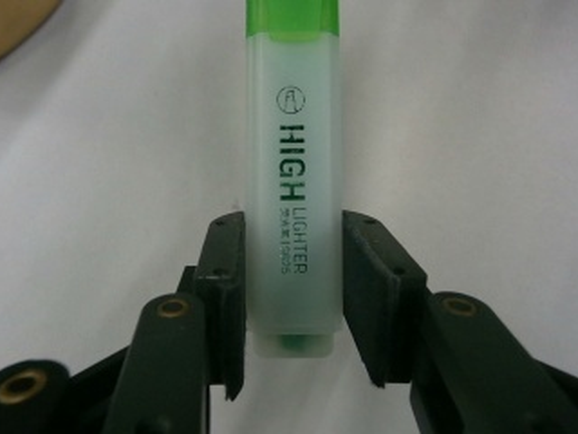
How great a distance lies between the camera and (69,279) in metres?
0.13

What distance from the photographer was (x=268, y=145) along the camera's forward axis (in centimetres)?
7.9

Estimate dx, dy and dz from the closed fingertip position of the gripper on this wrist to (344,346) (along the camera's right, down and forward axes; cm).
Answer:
(1.6, 3.5, 1.4)

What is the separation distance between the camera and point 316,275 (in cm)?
8.0

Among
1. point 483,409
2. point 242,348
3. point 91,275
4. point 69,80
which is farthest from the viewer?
point 69,80

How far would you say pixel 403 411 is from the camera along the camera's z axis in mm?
122

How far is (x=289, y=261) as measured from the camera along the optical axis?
3.11 inches

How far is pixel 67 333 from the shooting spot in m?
0.12

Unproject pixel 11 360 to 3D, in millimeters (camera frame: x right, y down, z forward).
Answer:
(-92, 48, 122)

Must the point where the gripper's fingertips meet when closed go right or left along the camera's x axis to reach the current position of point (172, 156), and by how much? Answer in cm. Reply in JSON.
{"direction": "left", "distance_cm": 4.6}

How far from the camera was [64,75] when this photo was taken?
0.15m

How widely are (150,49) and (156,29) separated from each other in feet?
0.03

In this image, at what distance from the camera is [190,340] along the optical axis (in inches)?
2.30

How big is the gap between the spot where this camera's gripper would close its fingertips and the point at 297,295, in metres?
0.04

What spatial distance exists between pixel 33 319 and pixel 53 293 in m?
0.01

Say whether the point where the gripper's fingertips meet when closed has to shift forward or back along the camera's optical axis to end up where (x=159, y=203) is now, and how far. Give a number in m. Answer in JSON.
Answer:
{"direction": "forward", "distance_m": 0.026}

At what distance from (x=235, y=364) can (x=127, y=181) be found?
0.10 m

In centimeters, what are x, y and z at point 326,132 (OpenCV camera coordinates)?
(0.7, -1.7, 8.0)

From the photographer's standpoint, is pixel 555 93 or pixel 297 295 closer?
pixel 297 295

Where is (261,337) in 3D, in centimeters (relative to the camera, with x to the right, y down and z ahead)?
(-0.6, 2.5, 8.2)

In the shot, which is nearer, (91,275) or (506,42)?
(91,275)

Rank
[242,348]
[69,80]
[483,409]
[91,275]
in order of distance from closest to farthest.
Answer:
[483,409]
[242,348]
[91,275]
[69,80]

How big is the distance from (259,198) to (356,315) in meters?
0.03

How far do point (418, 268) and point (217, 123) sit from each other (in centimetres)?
10.1

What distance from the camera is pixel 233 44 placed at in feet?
0.52

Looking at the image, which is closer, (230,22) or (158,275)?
(158,275)

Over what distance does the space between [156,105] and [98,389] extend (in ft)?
0.38
